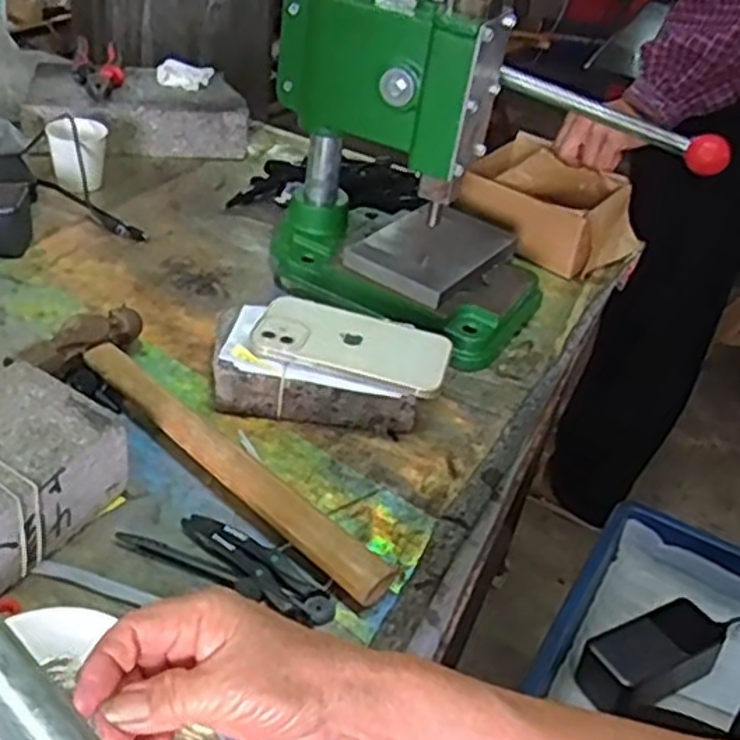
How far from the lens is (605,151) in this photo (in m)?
0.84

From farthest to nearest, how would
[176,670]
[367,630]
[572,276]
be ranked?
[572,276], [367,630], [176,670]

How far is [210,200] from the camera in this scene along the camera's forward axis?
0.88 m

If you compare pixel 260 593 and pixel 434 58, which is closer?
pixel 260 593

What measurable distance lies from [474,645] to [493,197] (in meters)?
0.61

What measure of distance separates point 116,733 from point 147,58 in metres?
1.80

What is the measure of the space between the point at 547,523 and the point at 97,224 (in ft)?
2.74

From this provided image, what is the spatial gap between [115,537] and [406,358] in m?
0.24

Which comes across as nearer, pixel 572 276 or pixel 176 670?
pixel 176 670

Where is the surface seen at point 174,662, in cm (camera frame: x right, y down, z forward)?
(-8.6, 12.8, 36.1)

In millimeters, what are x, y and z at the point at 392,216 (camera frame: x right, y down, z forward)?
(22, -157, 828)

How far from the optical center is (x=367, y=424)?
619 mm

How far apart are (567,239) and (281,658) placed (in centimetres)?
58.9

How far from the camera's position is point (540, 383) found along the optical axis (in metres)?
0.67

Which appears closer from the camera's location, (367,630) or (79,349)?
(367,630)

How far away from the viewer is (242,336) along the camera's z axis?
2.024ft

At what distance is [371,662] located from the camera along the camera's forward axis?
1.180 ft

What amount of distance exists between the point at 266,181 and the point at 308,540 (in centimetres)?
52.1

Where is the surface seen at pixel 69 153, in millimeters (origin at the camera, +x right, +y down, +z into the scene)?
(-304, -219, 814)

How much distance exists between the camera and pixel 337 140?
74.7 centimetres

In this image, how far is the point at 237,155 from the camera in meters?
0.97

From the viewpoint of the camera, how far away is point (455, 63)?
0.62m

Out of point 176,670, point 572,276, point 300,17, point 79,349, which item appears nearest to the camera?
point 176,670
